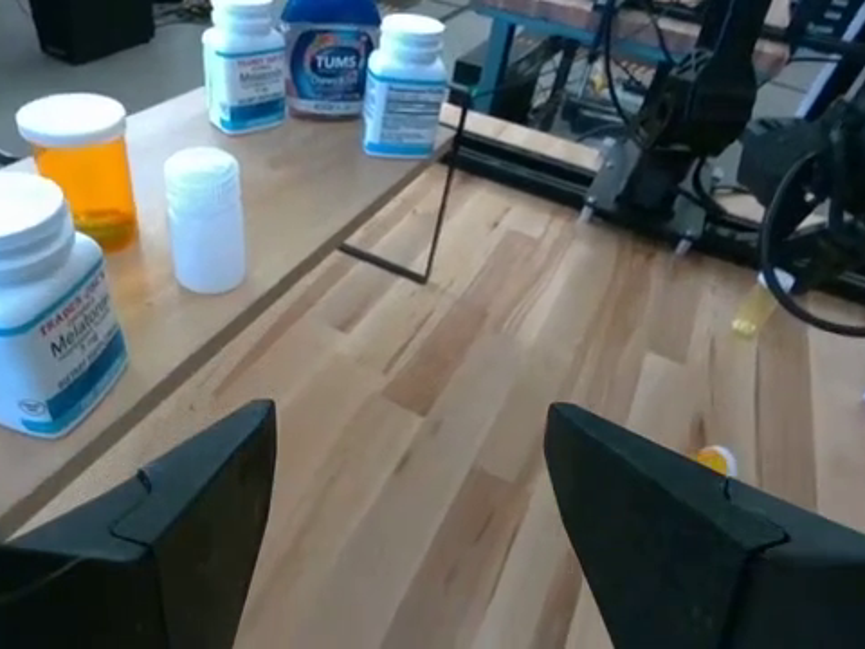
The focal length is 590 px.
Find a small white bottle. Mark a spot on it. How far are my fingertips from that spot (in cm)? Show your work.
Where the fingertips would meet: at (423, 431), depth ≈ 11.0 cm
Small white bottle: at (244, 44), depth ≈ 37.2 cm
Forward = object depth - fingertip depth = 37.2 - 11.0 = 26.2 cm
Right of the fingertips ≈ -9.0 cm
Down from the fingertips ≈ -20.2 cm
Straight-line distance = sqrt(forward^2 + right^2 + down^2) = sqrt(26.2^2 + (-9.0)^2 + (-20.2)^2) = 34.3 cm
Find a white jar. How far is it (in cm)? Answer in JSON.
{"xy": [18, 305], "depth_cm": 17.5}
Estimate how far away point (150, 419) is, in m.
0.402
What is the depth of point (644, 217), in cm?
63.3
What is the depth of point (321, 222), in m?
0.335
